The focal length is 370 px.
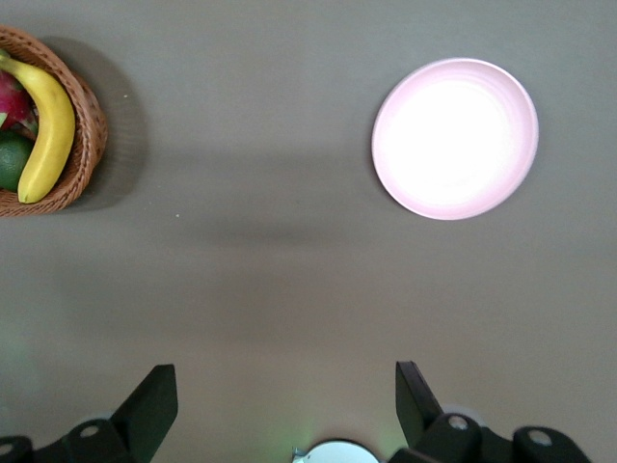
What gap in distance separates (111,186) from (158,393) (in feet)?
1.747

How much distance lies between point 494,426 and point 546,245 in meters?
0.319

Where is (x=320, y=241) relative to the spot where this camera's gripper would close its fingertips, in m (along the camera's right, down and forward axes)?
(0.025, -0.047, 0.391)

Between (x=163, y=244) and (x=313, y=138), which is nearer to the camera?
(x=313, y=138)

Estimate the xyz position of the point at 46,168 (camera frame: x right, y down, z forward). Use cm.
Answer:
(-37.1, -9.1, 51.9)

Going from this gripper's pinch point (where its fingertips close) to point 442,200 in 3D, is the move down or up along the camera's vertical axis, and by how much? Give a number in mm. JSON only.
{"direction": "up", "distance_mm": 104}

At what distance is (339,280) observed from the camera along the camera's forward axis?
569mm

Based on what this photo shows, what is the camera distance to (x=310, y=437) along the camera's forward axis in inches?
26.46

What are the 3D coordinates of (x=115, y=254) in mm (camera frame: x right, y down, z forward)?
(-324, 35, 615)

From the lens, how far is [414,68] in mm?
467

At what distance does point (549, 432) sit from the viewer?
0.097 meters

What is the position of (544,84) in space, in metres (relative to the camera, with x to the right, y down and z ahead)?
(0.285, -0.181, 0.450)

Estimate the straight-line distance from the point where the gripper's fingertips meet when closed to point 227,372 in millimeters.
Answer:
543

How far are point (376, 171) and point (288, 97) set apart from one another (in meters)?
0.154

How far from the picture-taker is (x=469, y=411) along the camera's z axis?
23.86 inches

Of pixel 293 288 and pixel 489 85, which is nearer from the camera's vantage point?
pixel 489 85

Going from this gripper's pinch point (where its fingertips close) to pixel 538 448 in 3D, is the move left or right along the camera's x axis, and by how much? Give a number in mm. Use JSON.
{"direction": "right", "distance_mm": 67}

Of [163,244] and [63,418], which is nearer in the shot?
[163,244]

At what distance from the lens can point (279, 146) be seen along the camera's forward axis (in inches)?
20.53

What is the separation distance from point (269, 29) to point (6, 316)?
70.0 centimetres

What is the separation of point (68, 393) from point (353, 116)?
75.0 cm

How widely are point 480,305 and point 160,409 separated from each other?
0.515m

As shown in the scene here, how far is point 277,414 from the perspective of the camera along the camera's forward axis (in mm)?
667

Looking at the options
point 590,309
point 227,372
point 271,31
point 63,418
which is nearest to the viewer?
point 271,31

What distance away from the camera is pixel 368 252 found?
1.801 feet

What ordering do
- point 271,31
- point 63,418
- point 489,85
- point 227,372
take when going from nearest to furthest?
1. point 489,85
2. point 271,31
3. point 227,372
4. point 63,418

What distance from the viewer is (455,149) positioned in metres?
0.477
